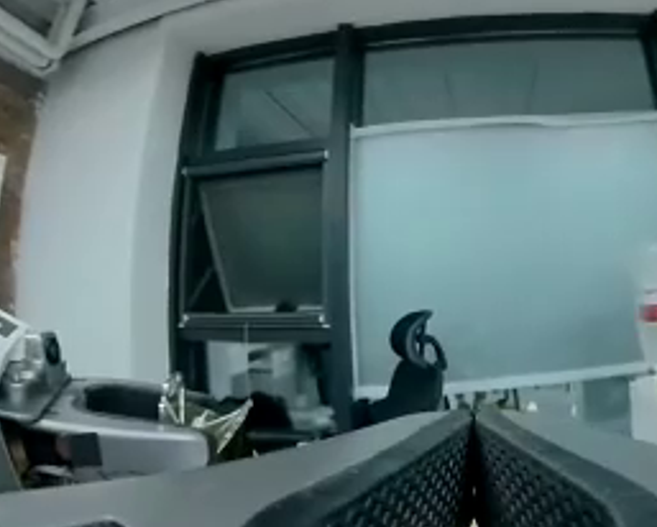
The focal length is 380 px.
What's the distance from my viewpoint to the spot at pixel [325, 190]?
5.7 feet
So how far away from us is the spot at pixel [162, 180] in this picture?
6.6 feet
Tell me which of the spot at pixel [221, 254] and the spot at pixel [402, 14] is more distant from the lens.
the spot at pixel [221, 254]
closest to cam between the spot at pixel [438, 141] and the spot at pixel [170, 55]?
the spot at pixel [438, 141]
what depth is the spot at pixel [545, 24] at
4.8 feet
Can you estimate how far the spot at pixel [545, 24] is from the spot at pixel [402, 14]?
2.4 feet
